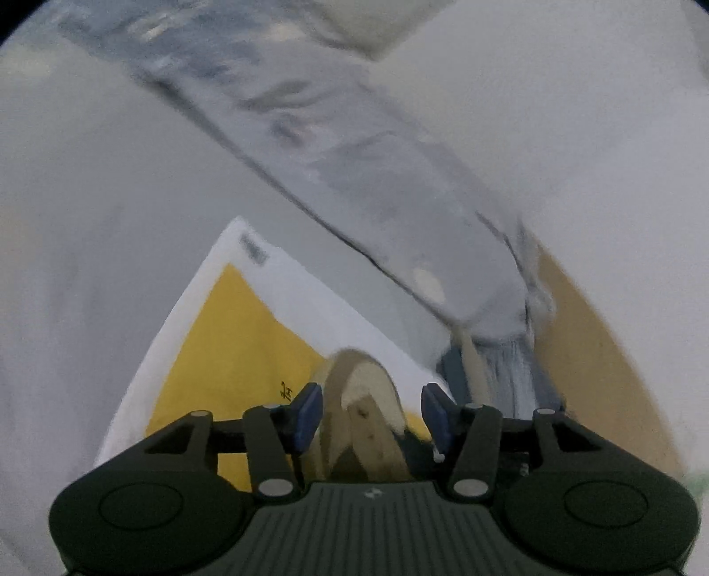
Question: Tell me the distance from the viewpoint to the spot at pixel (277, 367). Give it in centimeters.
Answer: Approximately 22.7 cm.

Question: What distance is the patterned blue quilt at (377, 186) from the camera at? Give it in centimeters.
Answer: Approximately 69.9 cm.

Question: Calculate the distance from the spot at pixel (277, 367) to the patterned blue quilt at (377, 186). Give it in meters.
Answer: Approximately 0.574 m.

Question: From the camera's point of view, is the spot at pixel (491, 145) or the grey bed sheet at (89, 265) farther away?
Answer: The spot at pixel (491, 145).

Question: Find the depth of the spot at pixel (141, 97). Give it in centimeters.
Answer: Approximately 25.2 cm.

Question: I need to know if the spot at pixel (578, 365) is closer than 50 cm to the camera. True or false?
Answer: False.

